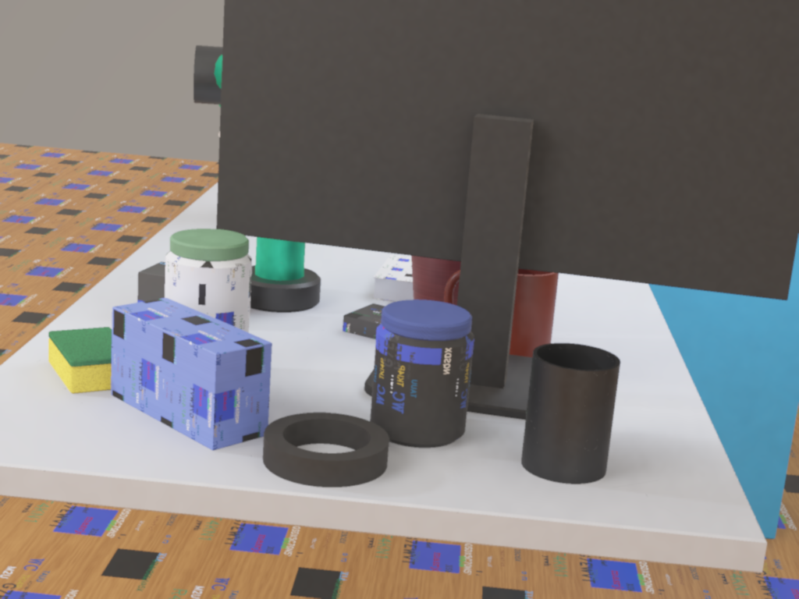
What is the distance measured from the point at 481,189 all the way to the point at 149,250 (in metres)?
0.67

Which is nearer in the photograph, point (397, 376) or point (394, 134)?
point (397, 376)

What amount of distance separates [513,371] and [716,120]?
0.33 m

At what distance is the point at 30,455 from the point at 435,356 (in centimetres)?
35.4

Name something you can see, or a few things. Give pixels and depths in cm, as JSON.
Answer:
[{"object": "mug", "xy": [569, 412], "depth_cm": 105.5}, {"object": "box", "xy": [191, 372], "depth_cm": 108.9}]

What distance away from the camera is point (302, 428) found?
3.624 ft

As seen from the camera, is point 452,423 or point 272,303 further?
point 272,303

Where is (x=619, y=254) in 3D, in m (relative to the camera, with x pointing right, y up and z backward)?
(0.217, 0.044, -1.232)

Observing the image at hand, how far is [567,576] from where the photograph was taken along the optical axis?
7.251ft

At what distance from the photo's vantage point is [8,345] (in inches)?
124.69

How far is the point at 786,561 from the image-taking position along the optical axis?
7.642 ft

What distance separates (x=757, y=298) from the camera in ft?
7.50

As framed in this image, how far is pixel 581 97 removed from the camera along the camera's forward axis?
3.938 feet

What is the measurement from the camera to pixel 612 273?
4.064 ft

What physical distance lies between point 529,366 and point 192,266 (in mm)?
382

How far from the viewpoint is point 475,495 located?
1036 mm

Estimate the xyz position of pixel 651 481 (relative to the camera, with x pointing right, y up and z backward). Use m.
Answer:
(0.220, -0.159, -1.091)

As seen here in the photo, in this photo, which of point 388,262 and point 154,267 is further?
point 388,262
